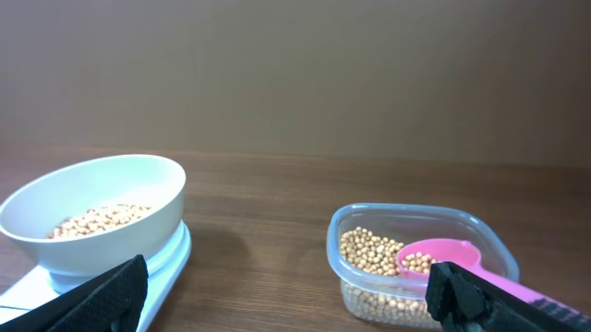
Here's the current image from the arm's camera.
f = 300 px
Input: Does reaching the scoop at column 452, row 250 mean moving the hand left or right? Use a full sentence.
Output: From the hand's current position, the scoop at column 452, row 250 is to the right.
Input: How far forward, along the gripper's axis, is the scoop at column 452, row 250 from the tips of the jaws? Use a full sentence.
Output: Counting only the direction the gripper points, the scoop at column 452, row 250 is ahead of the jaw tips by 6.6 inches.
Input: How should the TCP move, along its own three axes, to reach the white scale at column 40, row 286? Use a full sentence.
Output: To land the fingertips on the white scale at column 40, row 286, translate the gripper 9.9 inches to the left, 6.3 inches down and 5.7 inches forward.
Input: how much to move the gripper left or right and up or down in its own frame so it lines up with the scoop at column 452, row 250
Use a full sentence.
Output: The in-plane displacement from the gripper axis to the scoop at column 452, row 250 amounts to 6.4 inches to the right and 5.2 inches down.
